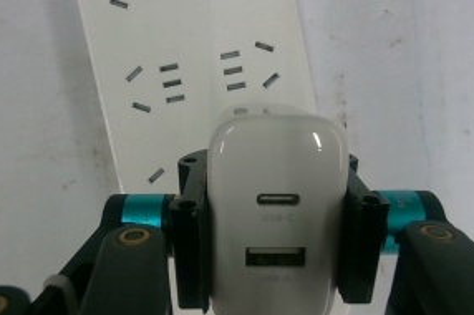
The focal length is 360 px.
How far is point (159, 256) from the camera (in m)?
0.070
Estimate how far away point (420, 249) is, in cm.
7.1
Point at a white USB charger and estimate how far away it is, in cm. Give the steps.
Position in the image: (275, 224)
Edge pixels: (213, 224), (340, 220)
Span in pixels = √((340 - 213)² + (224 - 220)²) = 127 px
Actual span ≈ 3.3 cm
Distance = focal length · actual span / span in pixels = 360 · 3.3 / 127 = 9.4 cm
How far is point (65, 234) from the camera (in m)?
0.177
